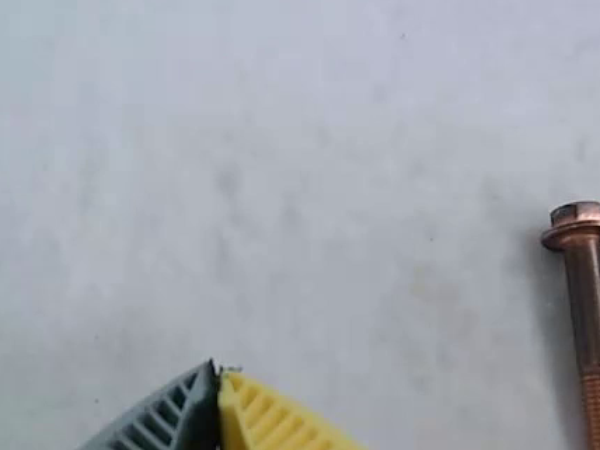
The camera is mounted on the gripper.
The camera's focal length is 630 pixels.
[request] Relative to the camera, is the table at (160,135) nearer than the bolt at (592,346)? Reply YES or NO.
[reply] NO
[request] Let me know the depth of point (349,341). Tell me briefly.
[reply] It's about 17.5 centimetres away.
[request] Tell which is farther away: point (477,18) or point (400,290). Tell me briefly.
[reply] Point (477,18), by depth.
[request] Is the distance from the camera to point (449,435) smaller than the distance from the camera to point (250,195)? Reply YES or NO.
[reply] YES
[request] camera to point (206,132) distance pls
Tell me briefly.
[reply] About 20.5 centimetres from the camera.
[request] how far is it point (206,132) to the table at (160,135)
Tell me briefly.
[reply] About 1.5 centimetres, straight-line.
